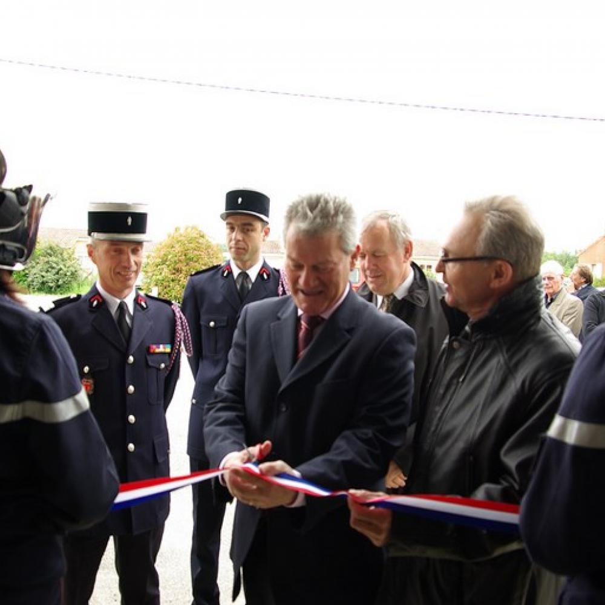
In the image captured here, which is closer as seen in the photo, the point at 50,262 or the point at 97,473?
the point at 97,473

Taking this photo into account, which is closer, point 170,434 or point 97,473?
point 97,473

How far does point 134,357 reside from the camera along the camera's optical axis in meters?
2.86

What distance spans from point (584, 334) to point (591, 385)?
6.80 meters

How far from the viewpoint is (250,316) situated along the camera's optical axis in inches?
86.0

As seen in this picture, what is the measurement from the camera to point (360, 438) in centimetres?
184

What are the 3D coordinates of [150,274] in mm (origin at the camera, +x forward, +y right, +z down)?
(17312, -4568, -845)

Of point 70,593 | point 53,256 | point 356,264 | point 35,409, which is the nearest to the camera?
point 35,409

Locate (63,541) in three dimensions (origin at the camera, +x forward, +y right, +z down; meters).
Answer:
(2.61, -1.08, 1.08)

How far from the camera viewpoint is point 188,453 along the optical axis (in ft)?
11.6

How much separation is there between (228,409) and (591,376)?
1.27m

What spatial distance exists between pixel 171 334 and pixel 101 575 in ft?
5.57

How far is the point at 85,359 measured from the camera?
276 centimetres

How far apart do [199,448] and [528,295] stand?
90.5 inches

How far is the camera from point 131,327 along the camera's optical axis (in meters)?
2.91

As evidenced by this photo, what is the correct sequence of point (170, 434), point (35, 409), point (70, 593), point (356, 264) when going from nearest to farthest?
point (35, 409) → point (356, 264) → point (70, 593) → point (170, 434)

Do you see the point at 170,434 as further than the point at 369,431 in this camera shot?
Yes

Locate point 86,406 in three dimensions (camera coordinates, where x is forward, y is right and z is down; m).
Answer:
(1.56, -0.58, 0.28)

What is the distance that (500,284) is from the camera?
1809mm

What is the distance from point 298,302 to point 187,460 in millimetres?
4254

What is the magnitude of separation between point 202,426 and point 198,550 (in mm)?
688

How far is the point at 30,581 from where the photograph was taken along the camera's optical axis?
154 cm

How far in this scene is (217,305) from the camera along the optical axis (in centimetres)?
366
